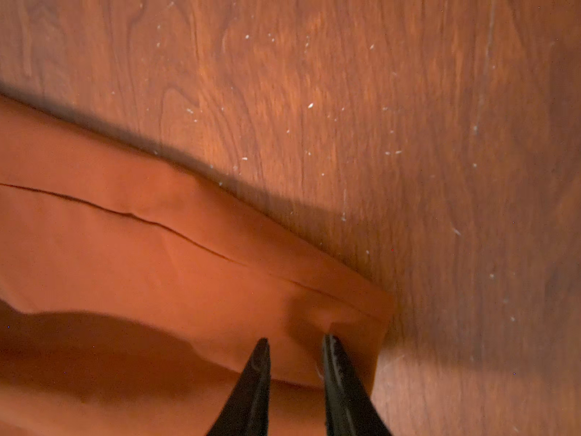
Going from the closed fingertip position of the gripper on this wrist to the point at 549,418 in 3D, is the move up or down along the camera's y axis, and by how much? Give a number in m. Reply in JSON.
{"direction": "down", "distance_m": 0.023}

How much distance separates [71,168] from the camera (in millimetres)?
145

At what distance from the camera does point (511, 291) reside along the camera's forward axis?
8.9 centimetres

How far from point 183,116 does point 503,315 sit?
0.161 meters

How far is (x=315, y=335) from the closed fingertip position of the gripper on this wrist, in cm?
1.8

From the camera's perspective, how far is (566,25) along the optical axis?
7.5 centimetres

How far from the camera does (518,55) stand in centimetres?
8.0

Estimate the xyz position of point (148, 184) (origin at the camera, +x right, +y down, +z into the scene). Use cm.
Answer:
(-7.4, -1.6, 13.2)

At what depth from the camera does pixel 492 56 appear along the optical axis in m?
0.082

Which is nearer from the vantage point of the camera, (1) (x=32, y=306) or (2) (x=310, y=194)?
(2) (x=310, y=194)

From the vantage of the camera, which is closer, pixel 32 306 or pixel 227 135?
pixel 227 135

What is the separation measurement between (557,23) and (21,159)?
264 millimetres

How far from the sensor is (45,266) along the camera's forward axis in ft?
0.518

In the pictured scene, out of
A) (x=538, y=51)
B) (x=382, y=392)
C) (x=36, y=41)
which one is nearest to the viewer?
(x=538, y=51)

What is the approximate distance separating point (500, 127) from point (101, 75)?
0.189m

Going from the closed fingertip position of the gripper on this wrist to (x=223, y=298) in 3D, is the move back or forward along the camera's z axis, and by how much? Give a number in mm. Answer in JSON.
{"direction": "forward", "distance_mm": 29}

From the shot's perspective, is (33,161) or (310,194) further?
(33,161)

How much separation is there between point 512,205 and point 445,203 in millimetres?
22

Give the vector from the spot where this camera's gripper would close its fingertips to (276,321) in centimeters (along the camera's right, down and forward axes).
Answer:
(-1.2, -0.4, 2.3)

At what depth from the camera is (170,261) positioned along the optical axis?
0.130 meters

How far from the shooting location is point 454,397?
10.0cm

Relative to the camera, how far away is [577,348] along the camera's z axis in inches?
3.34

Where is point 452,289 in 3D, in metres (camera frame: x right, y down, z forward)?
(0.065, 0.027, 0.095)

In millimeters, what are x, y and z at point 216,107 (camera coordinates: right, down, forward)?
(-35, -49, 117)

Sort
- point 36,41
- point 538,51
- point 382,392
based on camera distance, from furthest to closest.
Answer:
point 36,41 → point 382,392 → point 538,51

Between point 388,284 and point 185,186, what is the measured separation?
0.105 metres

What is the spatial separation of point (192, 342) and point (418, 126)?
0.144m
